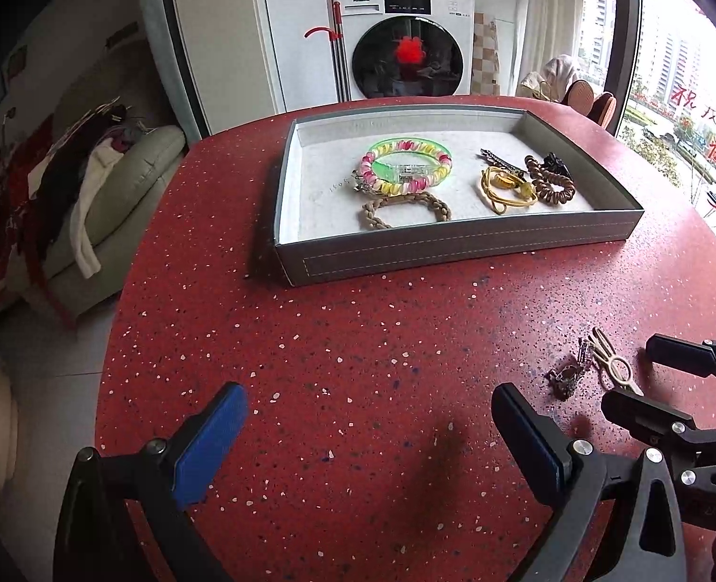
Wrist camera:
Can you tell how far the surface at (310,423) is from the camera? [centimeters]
Estimated at 12.8 cm.
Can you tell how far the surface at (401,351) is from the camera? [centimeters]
Estimated at 14.6 cm.
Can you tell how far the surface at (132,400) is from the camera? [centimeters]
Estimated at 14.0 cm.
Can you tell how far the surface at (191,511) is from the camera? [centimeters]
Estimated at 10.1 cm.
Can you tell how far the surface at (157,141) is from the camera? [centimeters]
Estimated at 68.9 cm.
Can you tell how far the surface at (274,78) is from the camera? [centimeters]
Estimated at 78.1 cm.
